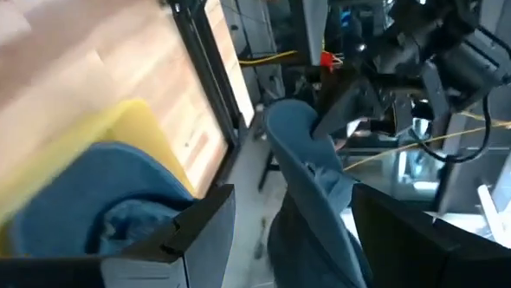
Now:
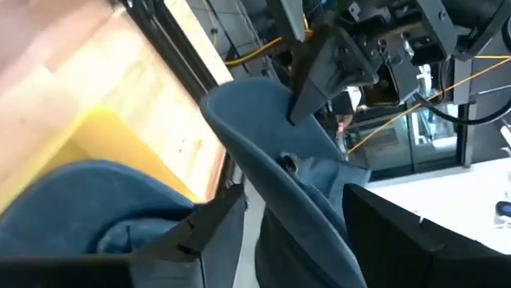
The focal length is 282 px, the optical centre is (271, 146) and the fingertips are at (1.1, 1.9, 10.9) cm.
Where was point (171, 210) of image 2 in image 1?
[171, 197]
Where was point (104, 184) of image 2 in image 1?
[124, 165]
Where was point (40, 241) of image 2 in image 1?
[64, 204]
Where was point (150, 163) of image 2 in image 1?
[162, 152]
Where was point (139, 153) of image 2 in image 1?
[155, 142]
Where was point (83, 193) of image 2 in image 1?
[106, 170]
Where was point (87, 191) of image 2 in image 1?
[109, 168]
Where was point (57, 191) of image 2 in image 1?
[87, 164]
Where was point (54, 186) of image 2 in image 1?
[86, 159]
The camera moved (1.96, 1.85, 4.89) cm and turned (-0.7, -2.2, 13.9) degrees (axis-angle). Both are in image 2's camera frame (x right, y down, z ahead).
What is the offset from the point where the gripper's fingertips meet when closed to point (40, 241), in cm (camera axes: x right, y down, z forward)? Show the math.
In image 1: (64, 204)
Lens distortion: small
Without the rotation = (64, 204) rotated by (0.7, 2.2, -13.9) degrees = (100, 244)
Disparity in x = 100 - 40 = 60 px
Pixels from centre = 100 - 271 = -171 px
Depth = (focal length · move right - pixels from centre · move ahead) / disparity = (282 · 1.96 - (-171) · 4.89) / 60 = (552.72 - (-836.19)) / 60 = 1388.91 / 60 = 23.1 cm
Right of the camera ≈ -19.3 cm
Down from the camera ≈ 8.0 cm
Offset = (right, down, depth) - fingertips = (-19.3, 8.0, 23.1) - (1.1, 1.9, 10.9) = (-20.4, 6.1, 12.2) cm
Would the fingertips close on that exact spot? no
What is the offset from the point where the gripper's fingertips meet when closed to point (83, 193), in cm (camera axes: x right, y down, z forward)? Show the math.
In image 1: (106, 170)
Lens distortion: small
Without the rotation = (106, 170) rotated by (0.7, 2.2, -13.9) degrees = (130, 203)
Disparity in x = 130 - 83 = 47 px
Pixels from centre = 130 - 271 = -141 px
Depth = (focal length · move right - pixels from centre · move ahead) / disparity = (282 · 1.96 - (-141) · 4.89) / 47 = (552.72 - (-689.49)) / 47 = 1242.21 / 47 = 26.4 cm
Right of the camera ≈ -17.9 cm
Down from the camera ≈ 4.5 cm
Offset = (right, down, depth) - fingertips = (-17.9, 4.5, 26.4) - (1.1, 1.9, 10.9) = (-19.0, 2.6, 15.5) cm
Would the fingertips close on that exact spot? no
